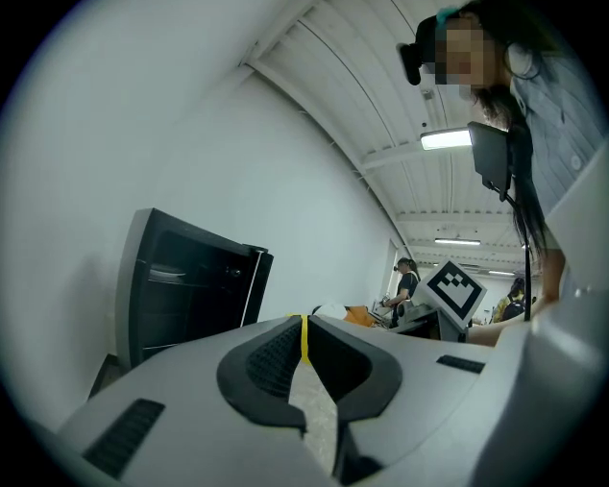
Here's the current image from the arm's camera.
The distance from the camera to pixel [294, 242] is 140.0 centimeters.
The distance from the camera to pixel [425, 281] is 11.9 centimeters.
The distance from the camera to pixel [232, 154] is 96.8 centimeters.
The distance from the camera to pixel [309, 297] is 156.7 centimeters.
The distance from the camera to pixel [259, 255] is 51.3 centimeters.
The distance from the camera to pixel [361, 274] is 235.6 centimeters.
